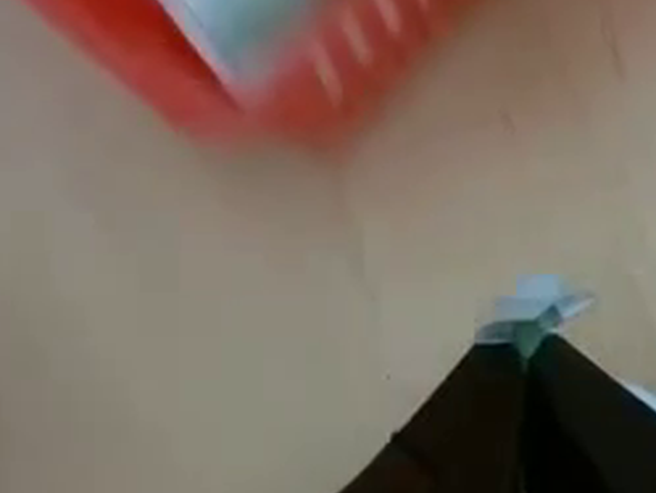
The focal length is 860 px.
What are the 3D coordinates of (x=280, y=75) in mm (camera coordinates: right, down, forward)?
(-7, -26, 129)

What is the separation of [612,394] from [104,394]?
12.2cm

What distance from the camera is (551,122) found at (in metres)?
0.165

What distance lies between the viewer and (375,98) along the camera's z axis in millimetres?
171

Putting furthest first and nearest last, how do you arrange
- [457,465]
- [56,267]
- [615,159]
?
[56,267], [615,159], [457,465]

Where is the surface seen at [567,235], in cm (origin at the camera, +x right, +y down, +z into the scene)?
(4.6, -0.2, 15.9)

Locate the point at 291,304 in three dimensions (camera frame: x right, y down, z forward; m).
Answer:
(-0.007, 0.011, 0.172)

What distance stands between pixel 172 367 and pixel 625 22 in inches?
4.53

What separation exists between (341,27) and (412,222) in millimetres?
49

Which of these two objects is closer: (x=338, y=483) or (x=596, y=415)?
(x=596, y=415)

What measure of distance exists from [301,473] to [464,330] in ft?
0.135

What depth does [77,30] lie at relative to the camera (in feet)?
0.450

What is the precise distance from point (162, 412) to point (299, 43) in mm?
85

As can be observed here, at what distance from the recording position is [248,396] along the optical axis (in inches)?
6.74

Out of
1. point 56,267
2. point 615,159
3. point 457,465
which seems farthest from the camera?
point 56,267

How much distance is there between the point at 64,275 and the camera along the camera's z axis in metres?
0.190

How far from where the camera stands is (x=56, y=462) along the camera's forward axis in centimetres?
18.1

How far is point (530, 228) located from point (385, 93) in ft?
0.132

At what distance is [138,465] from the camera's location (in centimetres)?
17.6

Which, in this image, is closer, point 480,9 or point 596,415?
point 596,415

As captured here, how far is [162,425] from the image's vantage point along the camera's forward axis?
17.6cm

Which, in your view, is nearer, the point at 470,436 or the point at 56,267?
the point at 470,436

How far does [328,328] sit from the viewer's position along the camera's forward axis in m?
0.169
